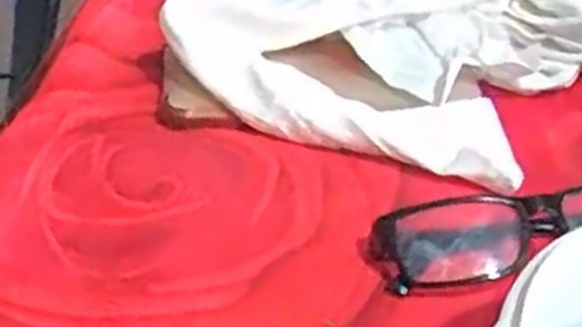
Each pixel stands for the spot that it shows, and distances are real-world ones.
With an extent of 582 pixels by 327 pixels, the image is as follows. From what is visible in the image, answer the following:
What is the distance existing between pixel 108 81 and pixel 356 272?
181 mm

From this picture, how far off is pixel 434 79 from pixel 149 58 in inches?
5.97

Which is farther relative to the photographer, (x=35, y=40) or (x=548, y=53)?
(x=35, y=40)

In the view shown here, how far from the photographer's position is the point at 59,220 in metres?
0.396

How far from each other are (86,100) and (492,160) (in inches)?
7.77

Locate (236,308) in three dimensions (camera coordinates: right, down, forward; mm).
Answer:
(-21, 56, 365)

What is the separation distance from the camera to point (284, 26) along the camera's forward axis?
18.64 inches

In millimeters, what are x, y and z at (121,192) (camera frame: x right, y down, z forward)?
(-72, 12, 411)

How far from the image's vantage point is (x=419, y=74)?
1.597 feet

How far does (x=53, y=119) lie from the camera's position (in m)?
0.444

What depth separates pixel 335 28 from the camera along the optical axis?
0.484 m

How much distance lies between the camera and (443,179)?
434mm

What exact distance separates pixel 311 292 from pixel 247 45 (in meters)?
0.144

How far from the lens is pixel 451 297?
1.216 ft

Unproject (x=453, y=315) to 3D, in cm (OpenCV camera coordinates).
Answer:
(6.4, 5.9, 36.6)

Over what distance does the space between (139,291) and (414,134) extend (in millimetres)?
153

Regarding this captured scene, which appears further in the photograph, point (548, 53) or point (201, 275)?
point (548, 53)

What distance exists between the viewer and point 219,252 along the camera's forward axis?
0.388 m

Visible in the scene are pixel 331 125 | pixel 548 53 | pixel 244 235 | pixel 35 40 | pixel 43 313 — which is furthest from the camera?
pixel 35 40

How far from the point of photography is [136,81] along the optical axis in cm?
49.5

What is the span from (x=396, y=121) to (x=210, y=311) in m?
0.146

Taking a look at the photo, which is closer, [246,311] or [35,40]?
[246,311]

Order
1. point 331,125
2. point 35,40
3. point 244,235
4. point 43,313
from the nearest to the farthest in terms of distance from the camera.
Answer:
point 43,313
point 244,235
point 331,125
point 35,40
